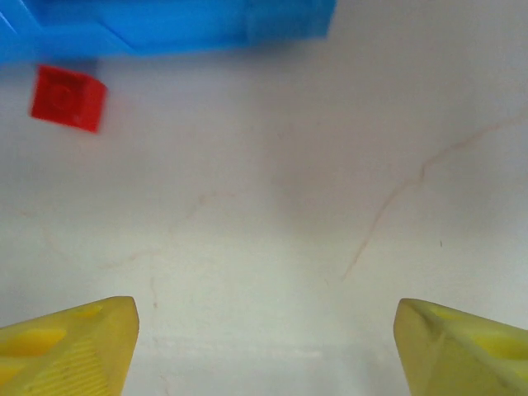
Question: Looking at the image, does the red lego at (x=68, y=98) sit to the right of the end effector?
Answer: No.

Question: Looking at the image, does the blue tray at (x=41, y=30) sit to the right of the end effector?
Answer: No.

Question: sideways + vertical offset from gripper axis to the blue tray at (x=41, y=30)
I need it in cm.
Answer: 10.9 cm left, then 7.5 cm up.

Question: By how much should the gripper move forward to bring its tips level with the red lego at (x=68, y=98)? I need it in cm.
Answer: 12.4 cm.

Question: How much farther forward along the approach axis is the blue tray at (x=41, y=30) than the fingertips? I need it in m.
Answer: 0.105 m.

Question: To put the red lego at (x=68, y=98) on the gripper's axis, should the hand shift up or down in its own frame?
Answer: Up.

